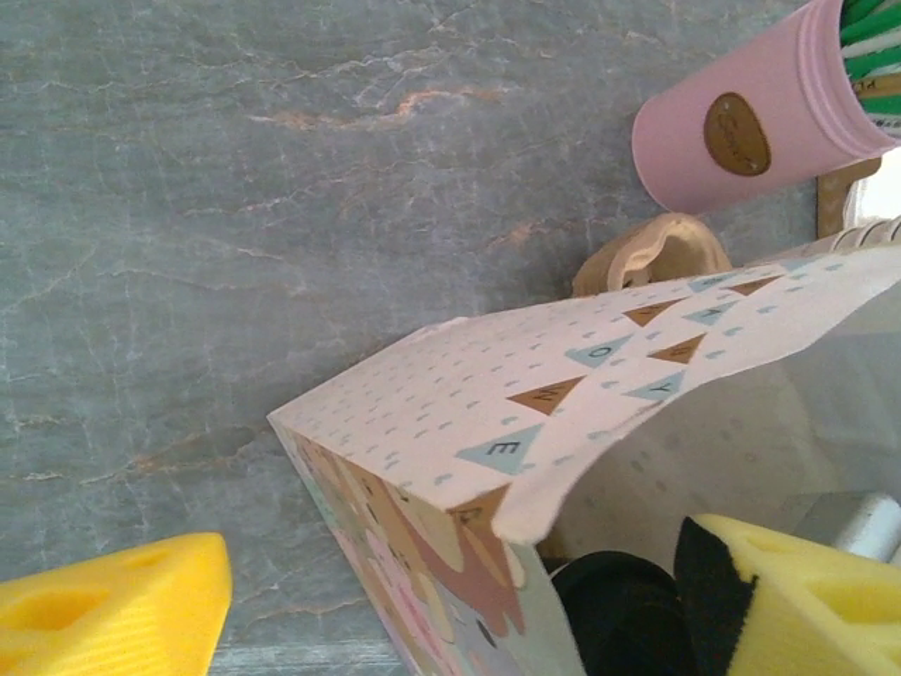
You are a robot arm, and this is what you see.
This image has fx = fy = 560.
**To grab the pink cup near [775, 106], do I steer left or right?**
Right.

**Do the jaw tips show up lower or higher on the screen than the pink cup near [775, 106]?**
Lower.

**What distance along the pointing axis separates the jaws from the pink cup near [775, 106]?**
295 mm.

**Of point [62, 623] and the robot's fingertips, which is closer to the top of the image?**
The robot's fingertips.

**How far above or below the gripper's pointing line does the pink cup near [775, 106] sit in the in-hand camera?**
54 mm up.

